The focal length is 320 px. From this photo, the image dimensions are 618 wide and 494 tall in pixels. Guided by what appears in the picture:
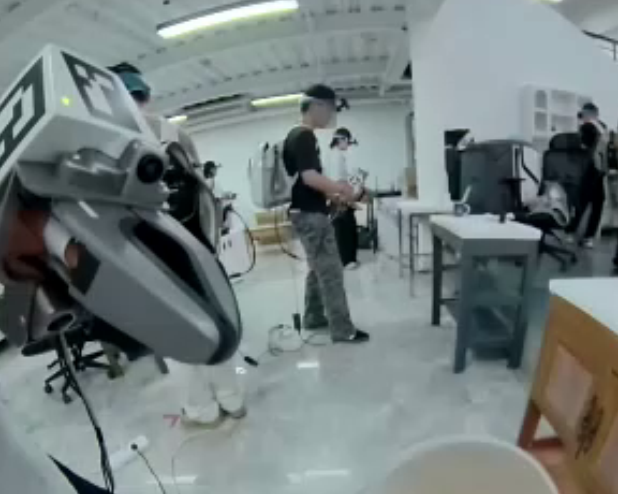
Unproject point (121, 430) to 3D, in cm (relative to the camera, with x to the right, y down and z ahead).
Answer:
(-106.6, 91.9, 147.3)

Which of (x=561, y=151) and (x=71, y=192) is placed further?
(x=561, y=151)

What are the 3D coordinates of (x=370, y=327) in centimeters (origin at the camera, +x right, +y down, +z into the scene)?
(43.6, 56.6, 224.7)

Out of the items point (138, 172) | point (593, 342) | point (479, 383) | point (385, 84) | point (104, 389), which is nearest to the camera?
point (138, 172)

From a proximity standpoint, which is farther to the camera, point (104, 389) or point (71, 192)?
point (104, 389)

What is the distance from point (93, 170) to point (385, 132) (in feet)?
19.740

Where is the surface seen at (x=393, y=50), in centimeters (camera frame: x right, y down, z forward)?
(107.3, -277.4, 437.4)

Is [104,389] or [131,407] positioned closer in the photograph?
[131,407]

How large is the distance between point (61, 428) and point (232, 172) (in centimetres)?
496.0

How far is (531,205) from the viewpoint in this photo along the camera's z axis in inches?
100.49

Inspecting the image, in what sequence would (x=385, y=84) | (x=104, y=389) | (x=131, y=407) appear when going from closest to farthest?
(x=131, y=407), (x=104, y=389), (x=385, y=84)

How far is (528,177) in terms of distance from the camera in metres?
2.780

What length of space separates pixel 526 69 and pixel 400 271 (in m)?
3.382

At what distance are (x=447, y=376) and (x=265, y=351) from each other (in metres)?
1.206

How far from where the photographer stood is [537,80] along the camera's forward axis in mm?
3844

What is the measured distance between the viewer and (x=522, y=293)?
1.409 meters

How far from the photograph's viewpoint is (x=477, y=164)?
112.75 inches

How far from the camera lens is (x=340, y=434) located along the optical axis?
48.84 inches

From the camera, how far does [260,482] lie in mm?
1043

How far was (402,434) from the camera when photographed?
117.3 cm

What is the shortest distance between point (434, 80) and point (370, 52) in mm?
2070

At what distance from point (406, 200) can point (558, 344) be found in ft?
9.565

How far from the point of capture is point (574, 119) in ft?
12.636
